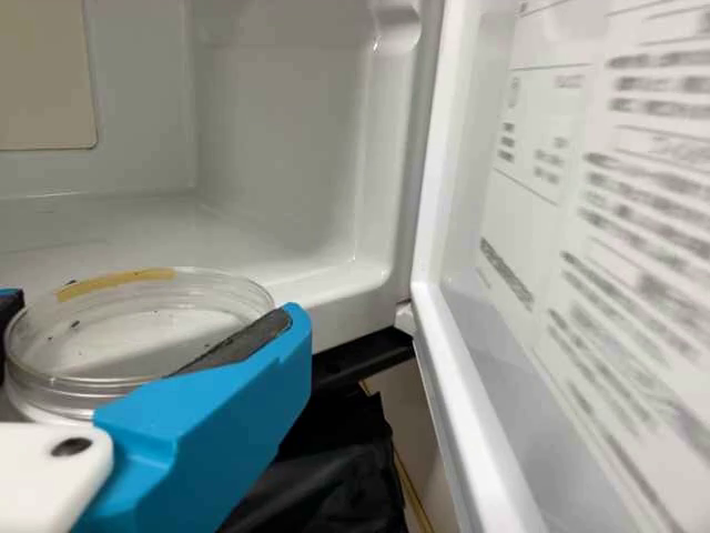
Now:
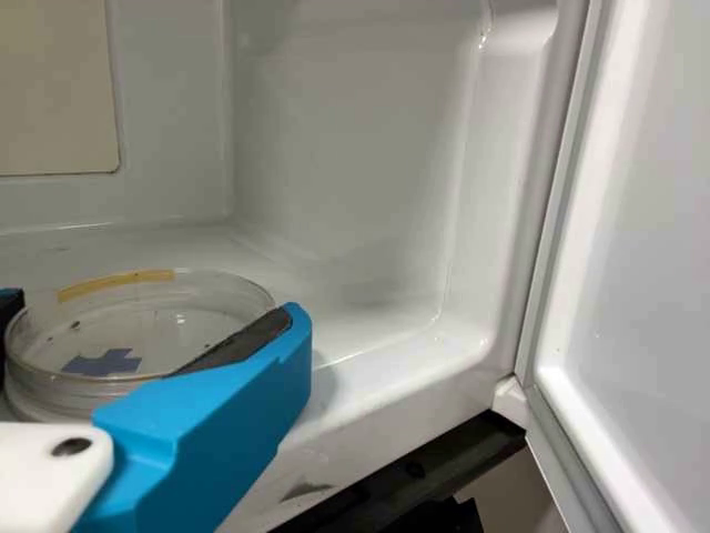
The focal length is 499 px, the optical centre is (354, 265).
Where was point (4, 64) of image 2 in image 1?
out of view
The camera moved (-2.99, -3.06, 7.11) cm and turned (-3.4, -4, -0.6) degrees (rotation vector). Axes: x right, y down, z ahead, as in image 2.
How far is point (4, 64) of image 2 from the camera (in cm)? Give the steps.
In image 1: out of view, so can't triangulate
Depth by eye: about 27.7 cm
